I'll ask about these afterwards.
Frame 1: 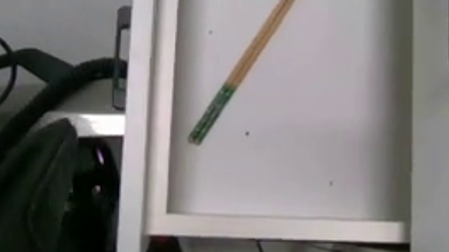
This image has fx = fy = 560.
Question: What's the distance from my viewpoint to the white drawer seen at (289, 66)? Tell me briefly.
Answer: Around 59.9 centimeters.

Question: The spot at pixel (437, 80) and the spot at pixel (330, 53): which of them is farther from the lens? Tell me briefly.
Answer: The more distant is the spot at pixel (330, 53).

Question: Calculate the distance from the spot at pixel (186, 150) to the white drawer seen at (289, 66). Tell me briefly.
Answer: They're about 14.3 centimeters apart.

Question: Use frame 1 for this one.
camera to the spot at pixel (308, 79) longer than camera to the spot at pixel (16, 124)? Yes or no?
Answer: No.

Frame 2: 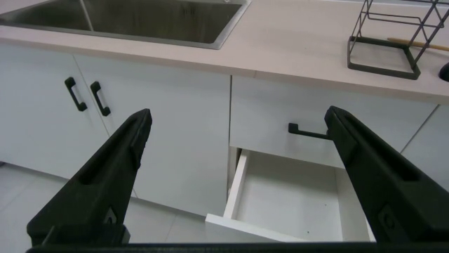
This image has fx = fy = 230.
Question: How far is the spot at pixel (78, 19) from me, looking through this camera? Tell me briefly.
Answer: I'd say 87.8 centimeters.

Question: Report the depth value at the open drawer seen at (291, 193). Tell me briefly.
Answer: 69.6 centimeters from the camera.

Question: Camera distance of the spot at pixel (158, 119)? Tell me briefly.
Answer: It's 59.7 centimeters away.

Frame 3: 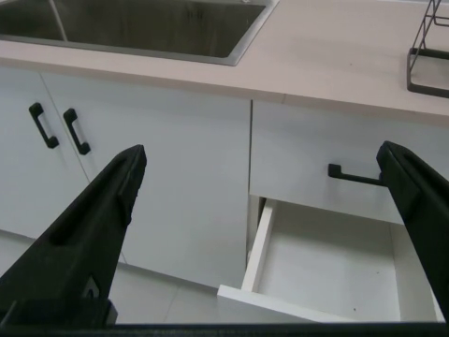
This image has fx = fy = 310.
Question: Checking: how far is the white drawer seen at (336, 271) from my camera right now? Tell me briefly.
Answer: Depth: 65.5 centimeters.

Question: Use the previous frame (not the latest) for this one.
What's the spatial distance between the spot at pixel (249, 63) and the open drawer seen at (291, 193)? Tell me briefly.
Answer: I get 43.9 centimeters.

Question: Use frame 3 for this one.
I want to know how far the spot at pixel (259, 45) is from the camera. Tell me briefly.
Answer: Somewhere near 56.9 centimeters.

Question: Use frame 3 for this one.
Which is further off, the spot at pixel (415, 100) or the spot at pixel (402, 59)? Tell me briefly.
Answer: My answer is the spot at pixel (402, 59).

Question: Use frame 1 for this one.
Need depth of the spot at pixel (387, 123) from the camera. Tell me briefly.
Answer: The camera is 58.8 centimeters from the spot at pixel (387, 123).

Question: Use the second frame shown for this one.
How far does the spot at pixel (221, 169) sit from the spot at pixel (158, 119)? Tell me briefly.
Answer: It's about 23.0 centimeters.

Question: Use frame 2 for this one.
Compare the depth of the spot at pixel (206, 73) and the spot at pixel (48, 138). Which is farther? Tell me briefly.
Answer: The spot at pixel (48, 138) is deeper.

